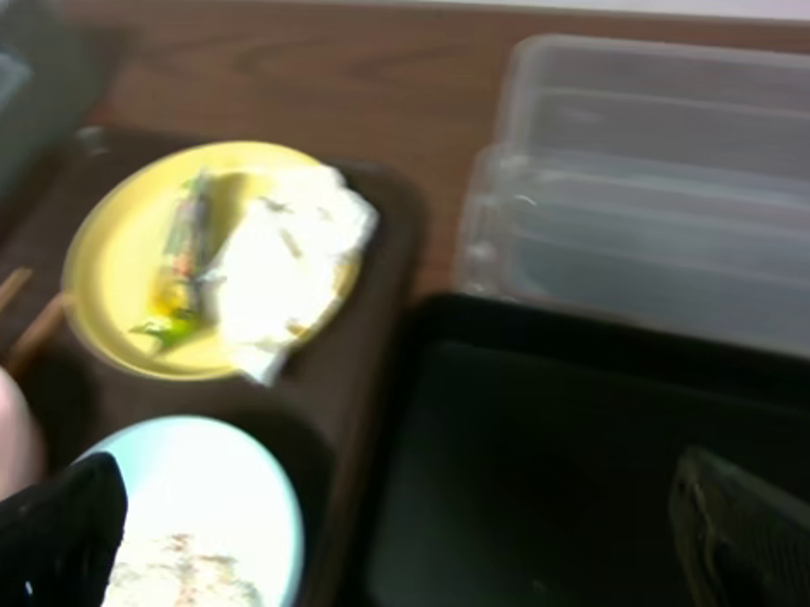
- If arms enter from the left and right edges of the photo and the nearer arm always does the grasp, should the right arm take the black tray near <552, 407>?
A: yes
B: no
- A
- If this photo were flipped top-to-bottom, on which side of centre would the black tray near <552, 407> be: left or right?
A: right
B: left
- A
